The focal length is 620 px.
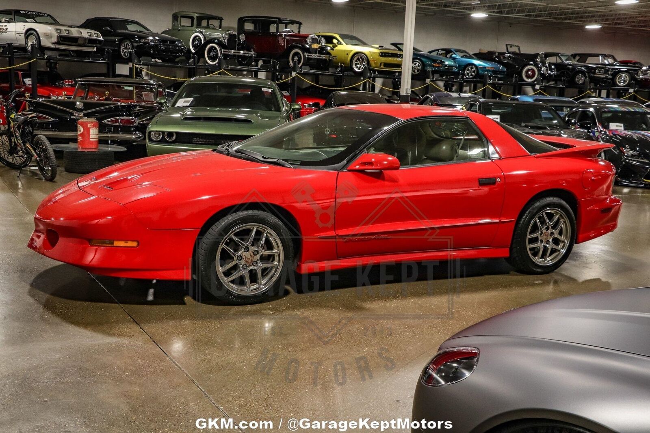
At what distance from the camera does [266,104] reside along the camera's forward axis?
852 cm

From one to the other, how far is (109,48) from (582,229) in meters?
14.8

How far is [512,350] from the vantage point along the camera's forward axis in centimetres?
194

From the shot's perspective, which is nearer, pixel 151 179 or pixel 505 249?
pixel 151 179

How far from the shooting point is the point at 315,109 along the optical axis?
14.4 m

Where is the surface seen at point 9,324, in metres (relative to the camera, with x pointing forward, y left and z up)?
(3.59, 1.82, -0.62)

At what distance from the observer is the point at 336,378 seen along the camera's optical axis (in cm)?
311

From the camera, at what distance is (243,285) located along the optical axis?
4039 millimetres

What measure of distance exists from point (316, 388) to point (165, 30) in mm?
19357

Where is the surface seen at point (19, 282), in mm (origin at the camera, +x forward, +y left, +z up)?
(4281, 2105, -454)

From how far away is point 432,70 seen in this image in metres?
21.3

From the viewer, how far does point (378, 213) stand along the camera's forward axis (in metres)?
4.21

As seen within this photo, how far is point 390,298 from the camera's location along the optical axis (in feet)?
14.2

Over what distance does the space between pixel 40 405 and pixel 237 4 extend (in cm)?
2382

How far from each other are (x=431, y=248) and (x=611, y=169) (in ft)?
6.22

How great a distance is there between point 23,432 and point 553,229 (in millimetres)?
3985

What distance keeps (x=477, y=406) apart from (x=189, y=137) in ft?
20.8

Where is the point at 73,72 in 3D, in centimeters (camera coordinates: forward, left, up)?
(2188, 885, 508)

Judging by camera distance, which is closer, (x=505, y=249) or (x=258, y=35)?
(x=505, y=249)

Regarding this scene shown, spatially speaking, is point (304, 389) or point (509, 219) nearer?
point (304, 389)

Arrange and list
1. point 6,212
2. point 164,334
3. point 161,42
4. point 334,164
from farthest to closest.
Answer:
1. point 161,42
2. point 6,212
3. point 334,164
4. point 164,334

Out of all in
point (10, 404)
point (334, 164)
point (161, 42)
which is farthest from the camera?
point (161, 42)

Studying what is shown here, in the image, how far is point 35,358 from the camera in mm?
3170
